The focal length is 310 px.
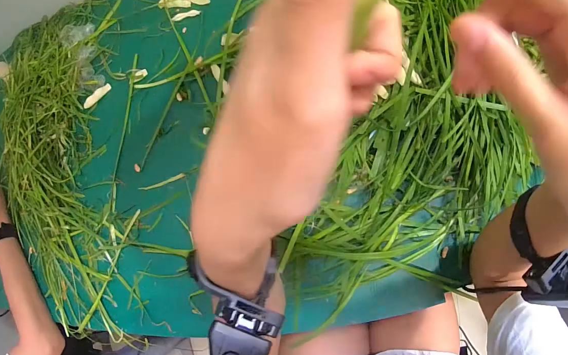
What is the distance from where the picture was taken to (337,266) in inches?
13.77

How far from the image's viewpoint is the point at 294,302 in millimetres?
347

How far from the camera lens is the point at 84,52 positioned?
432mm

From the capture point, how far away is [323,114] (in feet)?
0.262

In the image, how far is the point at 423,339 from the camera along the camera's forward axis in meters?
0.448

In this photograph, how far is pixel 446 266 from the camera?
32.7cm

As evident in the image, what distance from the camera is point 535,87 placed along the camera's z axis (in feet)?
0.258

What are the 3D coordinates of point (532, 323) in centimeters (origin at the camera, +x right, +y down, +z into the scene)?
(20.7, 13.3, 18.4)

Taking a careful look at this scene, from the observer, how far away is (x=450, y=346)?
1.476ft

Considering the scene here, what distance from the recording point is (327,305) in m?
0.357
